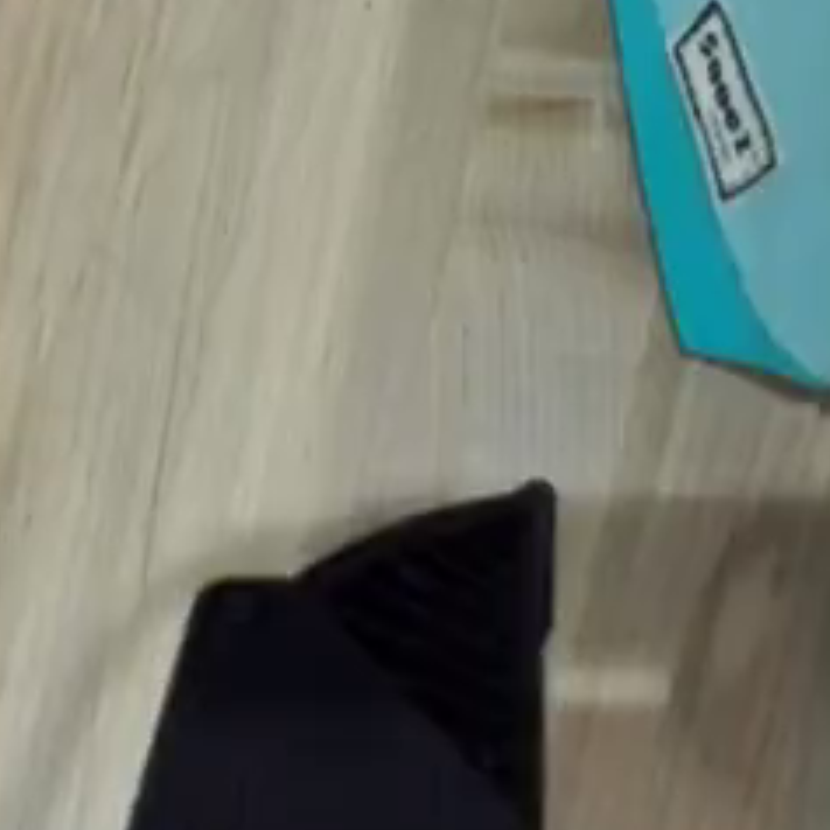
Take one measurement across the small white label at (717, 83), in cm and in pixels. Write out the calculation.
Real span ~ 3.3 cm
Edges: (697, 20), (751, 187)
Span in the image = sqrt((751 - 697)**2 + (187 - 20)**2) = 176 px
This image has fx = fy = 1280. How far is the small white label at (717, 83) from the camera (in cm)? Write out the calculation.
Depth = focal length * real span / span in the image = 1280 * 3.3 / 176 = 24.0 cm
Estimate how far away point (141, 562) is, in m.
0.268
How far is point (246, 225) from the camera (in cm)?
27.4
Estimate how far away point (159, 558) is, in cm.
26.8
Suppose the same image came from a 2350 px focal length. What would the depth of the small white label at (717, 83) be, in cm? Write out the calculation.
Depth = focal length * real span / span in the image = 2350 * 3.3 / 176 = 44.1 cm
